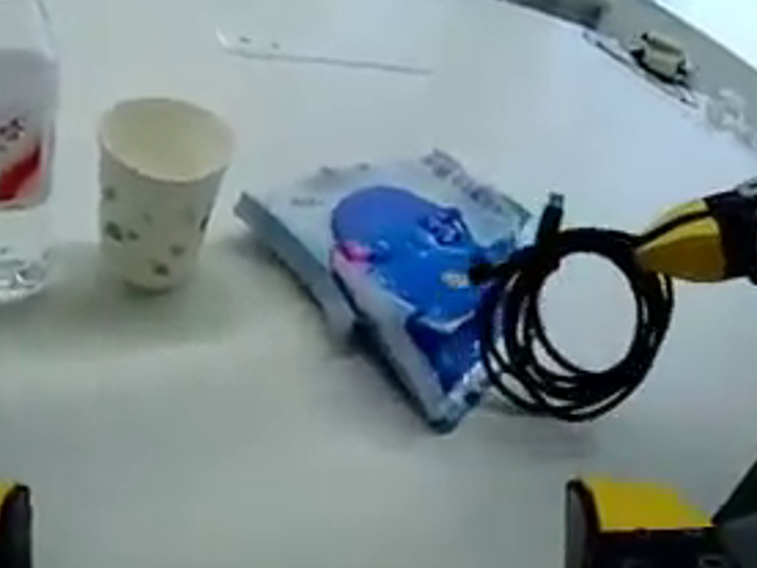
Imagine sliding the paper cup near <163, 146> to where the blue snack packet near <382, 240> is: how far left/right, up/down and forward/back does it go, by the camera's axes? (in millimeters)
114 mm to the right, 44 mm down, 83 mm forward
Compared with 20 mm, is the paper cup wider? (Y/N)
Y
